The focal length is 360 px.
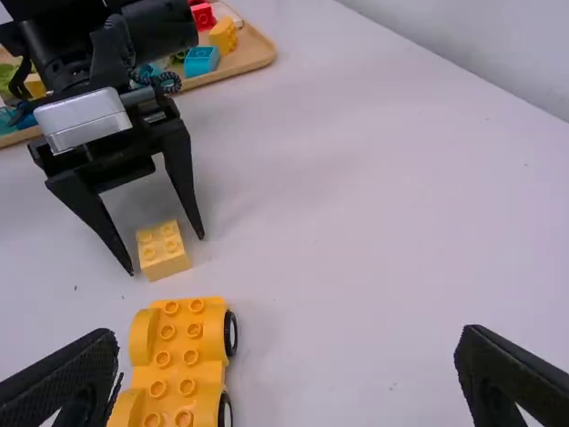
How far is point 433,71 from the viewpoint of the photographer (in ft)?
1.430

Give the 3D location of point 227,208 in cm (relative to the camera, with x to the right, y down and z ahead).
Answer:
(-4.9, -0.5, 30.7)

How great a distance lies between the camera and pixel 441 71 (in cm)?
43.5

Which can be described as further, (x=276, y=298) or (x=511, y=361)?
(x=276, y=298)

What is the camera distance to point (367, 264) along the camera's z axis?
26.0 cm

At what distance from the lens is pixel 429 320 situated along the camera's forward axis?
0.751 feet

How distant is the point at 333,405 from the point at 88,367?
15.7 cm

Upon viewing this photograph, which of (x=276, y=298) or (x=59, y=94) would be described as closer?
(x=59, y=94)

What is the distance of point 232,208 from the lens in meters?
0.306

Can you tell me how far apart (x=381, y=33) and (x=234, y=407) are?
0.518 metres

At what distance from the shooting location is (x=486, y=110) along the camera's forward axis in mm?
376

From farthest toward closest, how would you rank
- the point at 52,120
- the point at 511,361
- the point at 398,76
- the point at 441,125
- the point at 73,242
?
the point at 398,76 > the point at 441,125 > the point at 73,242 > the point at 52,120 > the point at 511,361

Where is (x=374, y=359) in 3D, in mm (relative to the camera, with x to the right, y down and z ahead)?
(55, 89, 215)

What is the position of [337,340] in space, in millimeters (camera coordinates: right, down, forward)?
(33, 80, 225)

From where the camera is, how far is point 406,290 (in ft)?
0.800

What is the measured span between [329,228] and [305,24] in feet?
1.341

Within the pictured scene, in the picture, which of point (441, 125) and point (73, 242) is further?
point (441, 125)

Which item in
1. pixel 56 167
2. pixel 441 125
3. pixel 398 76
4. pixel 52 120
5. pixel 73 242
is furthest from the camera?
pixel 398 76

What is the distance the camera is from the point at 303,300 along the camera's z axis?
0.802 ft

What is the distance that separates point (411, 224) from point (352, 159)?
0.290ft

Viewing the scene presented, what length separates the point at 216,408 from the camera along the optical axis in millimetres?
176

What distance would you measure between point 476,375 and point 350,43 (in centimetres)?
50.3

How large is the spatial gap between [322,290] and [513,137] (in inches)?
9.97
